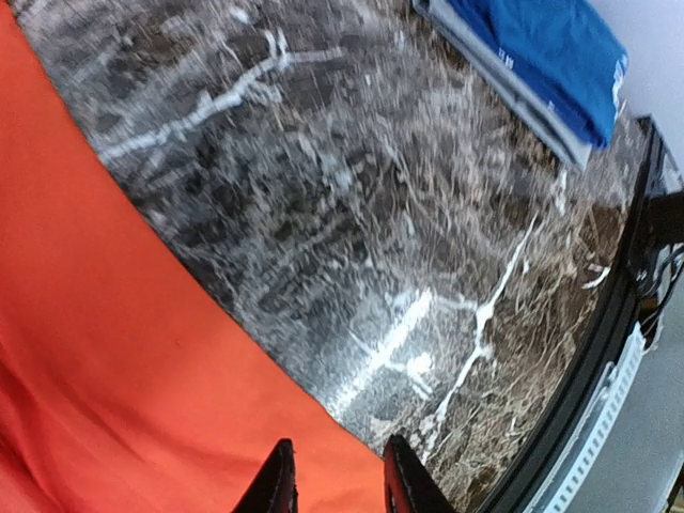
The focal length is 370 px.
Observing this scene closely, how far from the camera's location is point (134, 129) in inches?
7.10

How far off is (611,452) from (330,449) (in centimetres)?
33.7

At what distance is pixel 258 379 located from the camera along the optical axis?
0.18 m

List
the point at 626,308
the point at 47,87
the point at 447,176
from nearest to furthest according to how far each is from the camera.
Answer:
1. the point at 47,87
2. the point at 447,176
3. the point at 626,308

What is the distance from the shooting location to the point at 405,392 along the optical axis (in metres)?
0.21

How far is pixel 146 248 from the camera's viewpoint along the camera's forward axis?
174mm

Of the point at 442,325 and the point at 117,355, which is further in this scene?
the point at 442,325

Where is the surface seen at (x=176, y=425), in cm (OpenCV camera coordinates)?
(-8.2, 8.9, 16.8)

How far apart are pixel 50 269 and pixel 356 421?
19.3cm

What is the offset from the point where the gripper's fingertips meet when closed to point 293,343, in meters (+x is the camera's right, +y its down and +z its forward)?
(-0.024, -0.007, 0.104)

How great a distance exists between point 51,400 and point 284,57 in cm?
24.8

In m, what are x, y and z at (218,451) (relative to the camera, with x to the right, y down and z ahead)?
(-0.061, 0.104, 0.172)

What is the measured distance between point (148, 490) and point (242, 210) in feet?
0.55

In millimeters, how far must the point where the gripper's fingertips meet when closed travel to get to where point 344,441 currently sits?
114

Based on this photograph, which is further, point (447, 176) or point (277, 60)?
point (447, 176)

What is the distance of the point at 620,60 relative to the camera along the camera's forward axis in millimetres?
263

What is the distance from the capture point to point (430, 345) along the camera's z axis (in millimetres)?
223

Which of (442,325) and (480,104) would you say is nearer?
(442,325)

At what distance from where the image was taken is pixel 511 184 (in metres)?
0.26

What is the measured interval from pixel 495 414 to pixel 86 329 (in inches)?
10.64

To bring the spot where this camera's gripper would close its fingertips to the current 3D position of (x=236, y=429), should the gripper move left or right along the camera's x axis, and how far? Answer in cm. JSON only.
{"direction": "left", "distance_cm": 5.3}

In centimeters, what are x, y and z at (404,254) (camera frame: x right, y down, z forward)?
(4.4, -0.2, 22.4)

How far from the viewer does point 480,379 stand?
0.765 feet

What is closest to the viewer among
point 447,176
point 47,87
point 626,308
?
point 47,87

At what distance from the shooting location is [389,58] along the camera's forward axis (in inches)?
9.40

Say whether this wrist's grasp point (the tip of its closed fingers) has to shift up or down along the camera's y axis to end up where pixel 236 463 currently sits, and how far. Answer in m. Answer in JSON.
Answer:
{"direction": "down", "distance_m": 0.058}

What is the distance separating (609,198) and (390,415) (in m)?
0.32
